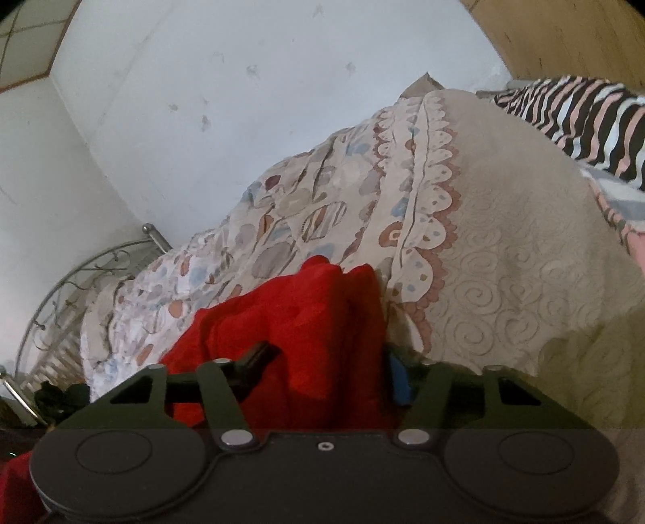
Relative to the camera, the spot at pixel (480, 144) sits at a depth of 28.0 cm.
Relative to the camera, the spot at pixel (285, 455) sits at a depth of 5.2 cm.
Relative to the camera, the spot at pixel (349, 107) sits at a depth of 120.2 cm.
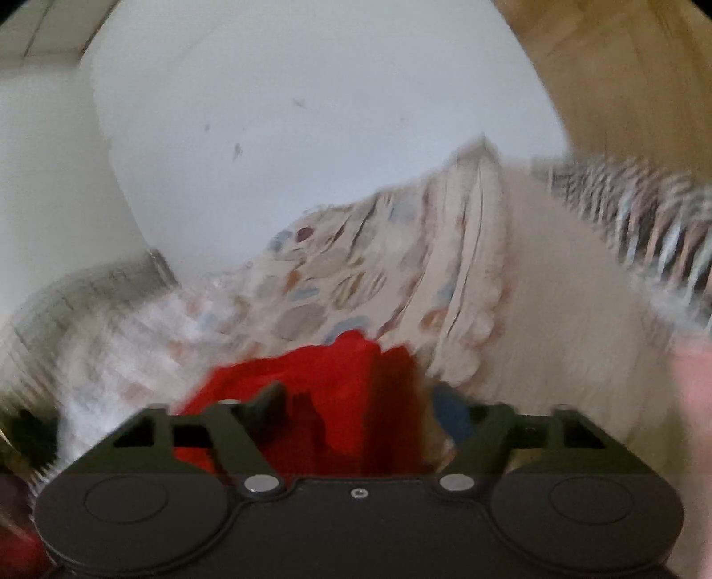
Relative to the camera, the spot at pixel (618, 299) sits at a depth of 18.2 cm.
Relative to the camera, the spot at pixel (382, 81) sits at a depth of 114.1 cm.
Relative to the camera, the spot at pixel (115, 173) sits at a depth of 168.5 cm.
